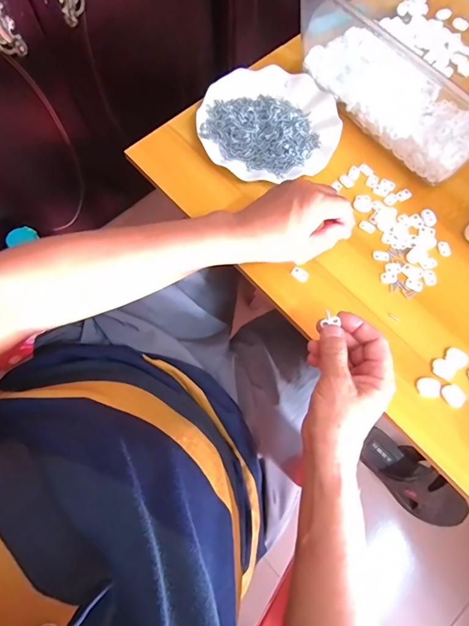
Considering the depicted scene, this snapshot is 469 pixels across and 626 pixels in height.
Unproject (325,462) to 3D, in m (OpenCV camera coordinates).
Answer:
(0.077, 0.127, 0.327)

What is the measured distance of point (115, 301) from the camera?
1.228 ft

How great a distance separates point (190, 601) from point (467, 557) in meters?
0.847

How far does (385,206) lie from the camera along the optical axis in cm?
48.6

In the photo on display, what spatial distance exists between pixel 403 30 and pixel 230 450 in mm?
642

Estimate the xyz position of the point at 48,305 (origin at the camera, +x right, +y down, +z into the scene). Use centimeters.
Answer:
(-16.0, -0.7, 33.0)

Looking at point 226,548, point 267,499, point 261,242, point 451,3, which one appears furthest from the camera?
point 451,3

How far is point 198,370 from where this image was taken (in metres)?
0.447

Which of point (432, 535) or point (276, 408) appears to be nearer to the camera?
point (276, 408)

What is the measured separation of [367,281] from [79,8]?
60.7 cm

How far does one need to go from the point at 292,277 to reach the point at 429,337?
0.551 feet

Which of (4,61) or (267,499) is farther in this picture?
(4,61)

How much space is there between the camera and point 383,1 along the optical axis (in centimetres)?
58.6

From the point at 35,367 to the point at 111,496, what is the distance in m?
0.244

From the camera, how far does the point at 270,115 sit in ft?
1.677

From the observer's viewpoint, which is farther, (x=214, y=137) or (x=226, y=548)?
(x=214, y=137)

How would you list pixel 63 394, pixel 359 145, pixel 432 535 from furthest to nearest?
pixel 432 535 → pixel 359 145 → pixel 63 394

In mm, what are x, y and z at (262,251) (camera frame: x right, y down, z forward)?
(29, -63, 394)

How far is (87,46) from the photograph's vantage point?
661 millimetres

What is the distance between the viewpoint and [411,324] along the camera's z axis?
440mm

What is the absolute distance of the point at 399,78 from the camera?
0.543m

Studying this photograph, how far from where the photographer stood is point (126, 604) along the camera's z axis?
0.208 meters

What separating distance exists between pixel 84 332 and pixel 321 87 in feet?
1.474
